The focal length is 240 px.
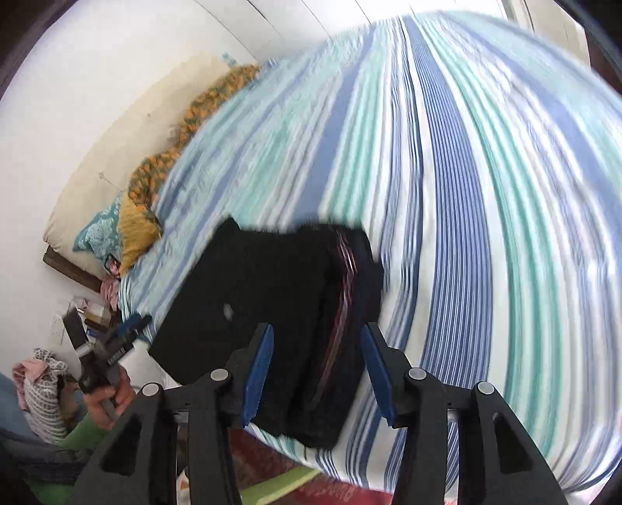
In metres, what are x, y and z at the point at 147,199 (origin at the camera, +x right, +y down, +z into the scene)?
(-0.673, -0.272, 0.767)

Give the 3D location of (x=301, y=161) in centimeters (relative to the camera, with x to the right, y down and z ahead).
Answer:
(-2.2, -19.0, 40.0)

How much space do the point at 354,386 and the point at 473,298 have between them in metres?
0.122

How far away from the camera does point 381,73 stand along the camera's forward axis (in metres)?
0.422

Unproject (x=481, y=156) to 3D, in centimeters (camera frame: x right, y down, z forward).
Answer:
(20.4, -13.4, 21.4)

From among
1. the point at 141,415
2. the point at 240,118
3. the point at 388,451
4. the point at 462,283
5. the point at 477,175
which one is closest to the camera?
the point at 141,415

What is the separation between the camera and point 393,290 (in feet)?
0.683

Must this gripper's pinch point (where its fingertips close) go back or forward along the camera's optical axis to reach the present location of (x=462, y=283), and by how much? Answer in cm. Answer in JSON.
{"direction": "forward", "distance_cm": 4.7}

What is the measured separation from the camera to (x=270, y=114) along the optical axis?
0.630 m

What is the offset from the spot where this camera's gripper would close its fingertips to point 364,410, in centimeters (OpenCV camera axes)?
(4.0, 7.8, 3.3)

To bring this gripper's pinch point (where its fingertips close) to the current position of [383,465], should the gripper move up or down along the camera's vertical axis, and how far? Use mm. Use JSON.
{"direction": "down", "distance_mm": 119}

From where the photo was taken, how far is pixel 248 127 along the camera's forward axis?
2.203ft

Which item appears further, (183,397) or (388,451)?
(388,451)

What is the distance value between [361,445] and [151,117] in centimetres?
153.2

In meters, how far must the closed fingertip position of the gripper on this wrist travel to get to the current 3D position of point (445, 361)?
0.115

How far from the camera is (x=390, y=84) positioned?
37.7 cm

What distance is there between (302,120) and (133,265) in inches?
30.85

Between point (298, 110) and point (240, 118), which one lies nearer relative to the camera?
point (298, 110)

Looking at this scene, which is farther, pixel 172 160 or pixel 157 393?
pixel 172 160

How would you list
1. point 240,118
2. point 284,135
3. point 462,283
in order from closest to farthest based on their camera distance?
1. point 462,283
2. point 284,135
3. point 240,118

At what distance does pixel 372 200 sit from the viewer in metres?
0.277

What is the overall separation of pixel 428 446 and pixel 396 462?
13.4 centimetres

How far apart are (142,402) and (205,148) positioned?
3.219 ft

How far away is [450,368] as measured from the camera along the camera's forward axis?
0.154 m

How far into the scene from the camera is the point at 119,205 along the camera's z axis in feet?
2.519

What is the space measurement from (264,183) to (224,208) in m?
0.116

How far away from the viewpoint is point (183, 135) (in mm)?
957
